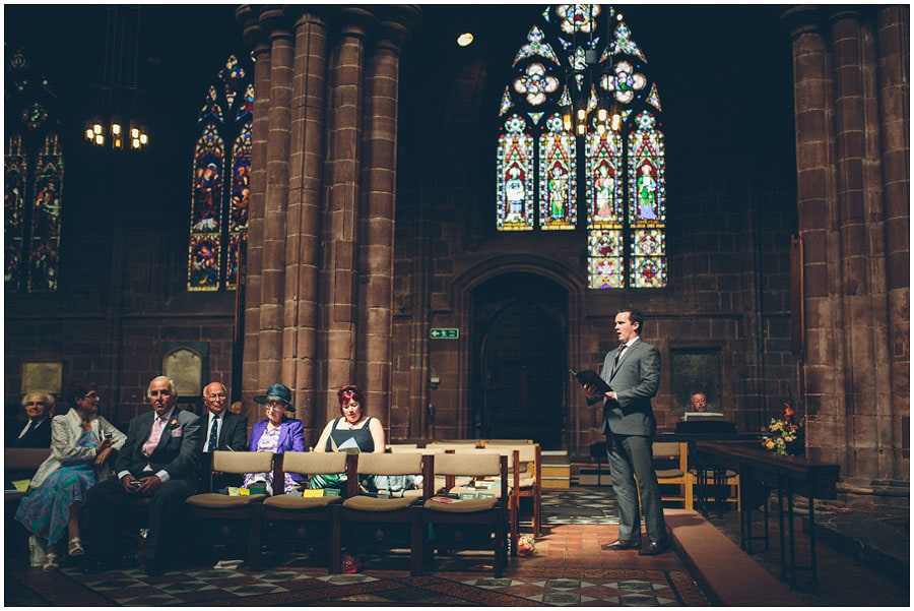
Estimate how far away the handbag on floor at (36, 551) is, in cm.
644.9
